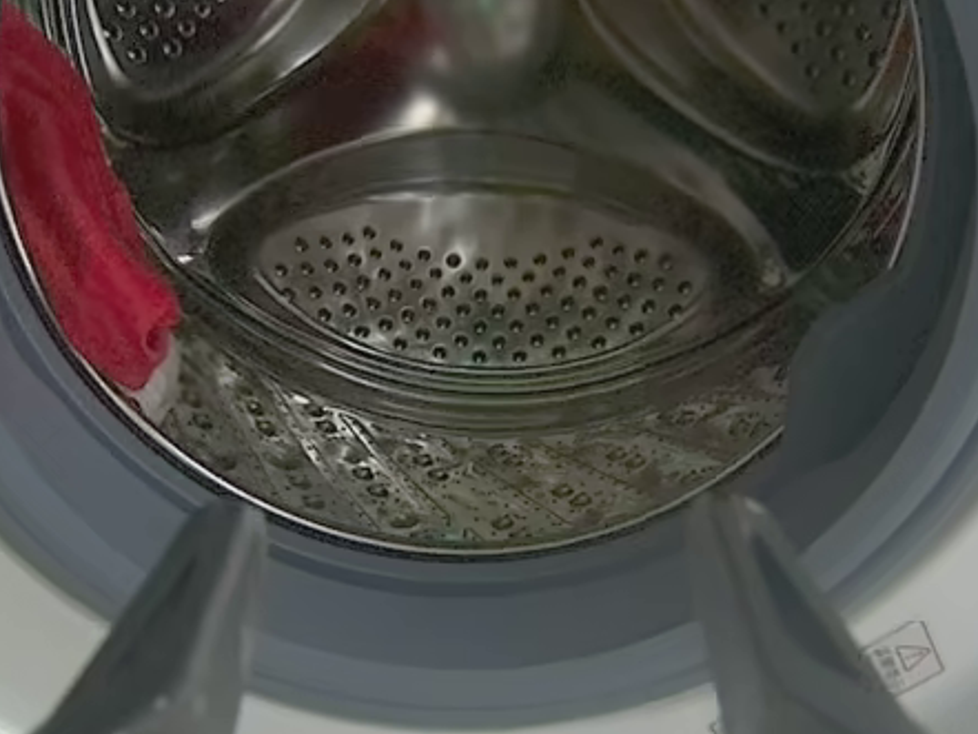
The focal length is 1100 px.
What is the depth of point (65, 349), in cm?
41.2
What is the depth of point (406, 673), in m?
0.389
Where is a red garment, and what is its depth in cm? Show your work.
Pixel: (114, 304)
Edge pixels: (17, 220), (117, 177)
Size in pixels = sqrt((117 - 17)^2 + (220 - 177)^2) = 109 px
Real size: about 4.1 cm
Depth = focal length * real size / size in pixels = 1100 * 4.1 / 109 = 41.4 cm
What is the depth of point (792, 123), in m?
0.658
